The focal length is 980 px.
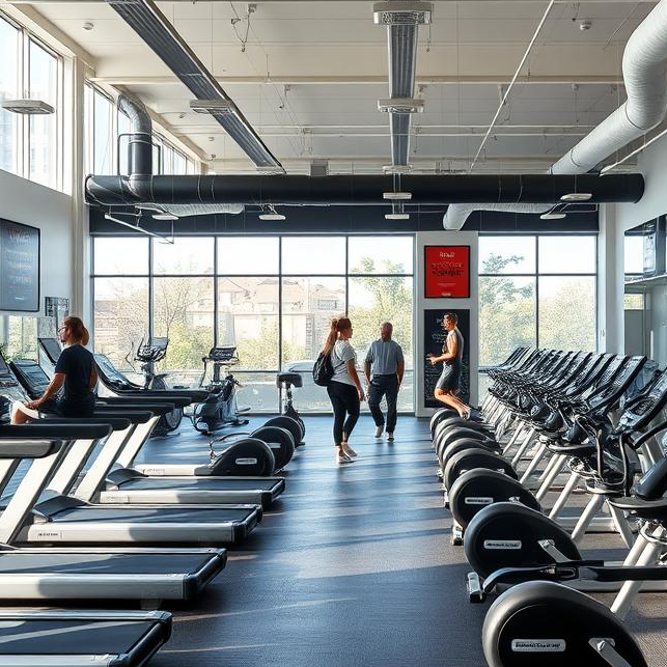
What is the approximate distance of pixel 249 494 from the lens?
6.98 m

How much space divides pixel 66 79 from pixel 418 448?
6.39 meters

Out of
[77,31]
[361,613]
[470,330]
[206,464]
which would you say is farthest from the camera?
[470,330]

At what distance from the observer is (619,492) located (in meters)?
4.02

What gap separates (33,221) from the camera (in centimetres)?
1194

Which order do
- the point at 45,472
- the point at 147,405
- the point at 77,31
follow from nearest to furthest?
the point at 45,472 < the point at 147,405 < the point at 77,31

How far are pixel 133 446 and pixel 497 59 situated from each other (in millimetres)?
6467

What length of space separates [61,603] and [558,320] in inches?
512

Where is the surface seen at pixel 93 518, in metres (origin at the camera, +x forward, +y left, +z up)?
(6.26, 1.50, -1.16)

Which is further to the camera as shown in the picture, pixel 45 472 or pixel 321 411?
pixel 321 411

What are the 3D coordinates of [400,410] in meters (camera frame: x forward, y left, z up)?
(16.49, -1.15, -1.30)

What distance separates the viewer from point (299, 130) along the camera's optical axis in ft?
49.7

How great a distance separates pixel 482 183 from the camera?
12.0 m

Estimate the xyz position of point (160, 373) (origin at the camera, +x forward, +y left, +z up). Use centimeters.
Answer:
(1418, 247, -58)

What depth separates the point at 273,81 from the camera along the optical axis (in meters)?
11.8

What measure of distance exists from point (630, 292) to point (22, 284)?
7956 millimetres

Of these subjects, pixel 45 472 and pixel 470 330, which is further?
pixel 470 330

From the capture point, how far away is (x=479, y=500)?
5.43 meters

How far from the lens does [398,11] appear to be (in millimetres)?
6322

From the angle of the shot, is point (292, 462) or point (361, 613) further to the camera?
point (292, 462)

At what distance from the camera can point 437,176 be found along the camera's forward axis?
1215 centimetres

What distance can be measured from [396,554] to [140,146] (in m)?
8.16

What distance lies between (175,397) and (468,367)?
887cm
